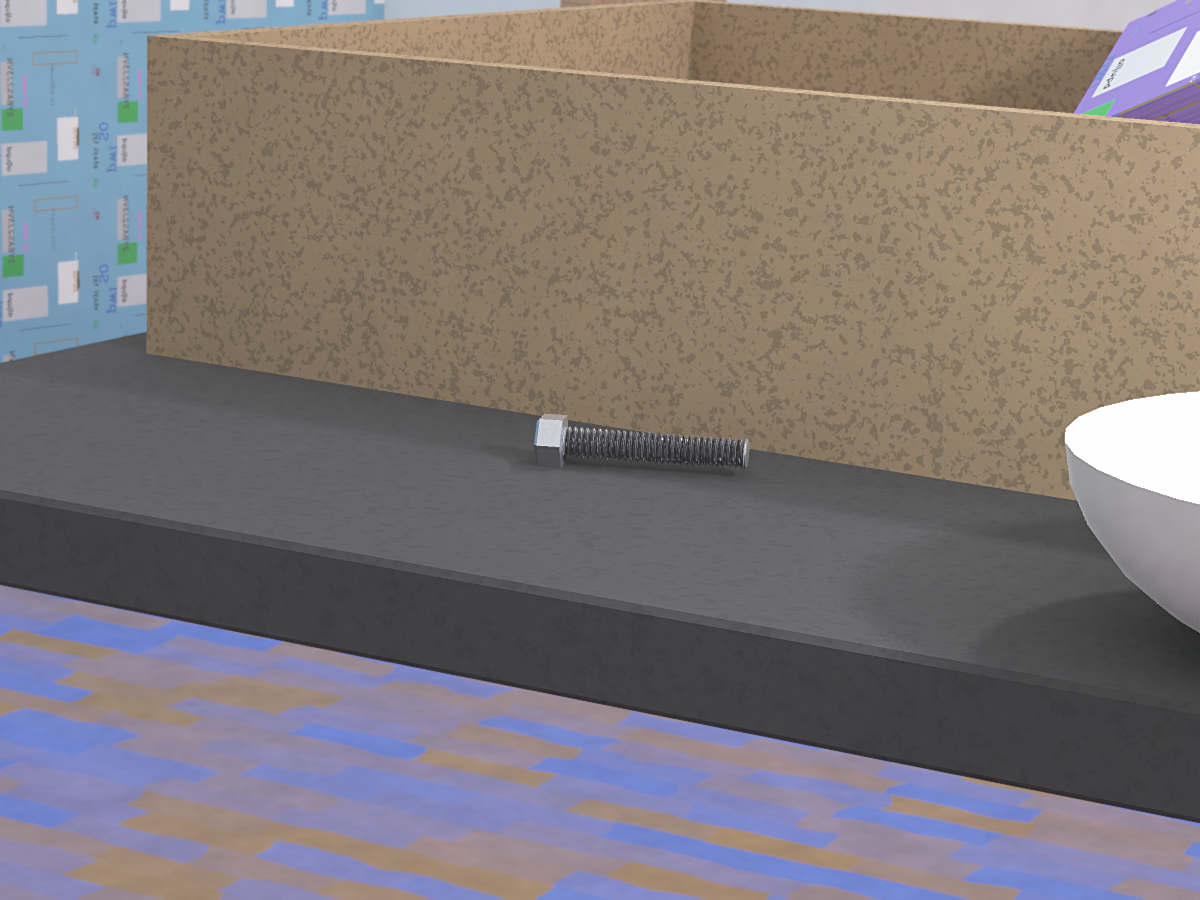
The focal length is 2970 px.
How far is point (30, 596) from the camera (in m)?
3.666
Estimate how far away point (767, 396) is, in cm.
98.9
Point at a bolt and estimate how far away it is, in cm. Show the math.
Location: (631, 446)
Opposite edges: (535, 440), (748, 442)
Apparent span = sqrt((748 - 535)^2 + (442 - 440)^2) = 213 px
Real span ≈ 6.8 cm
Distance = focal length * real span / apparent span = 2970 * 6.8 / 213 = 94.8 cm
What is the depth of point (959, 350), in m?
0.949
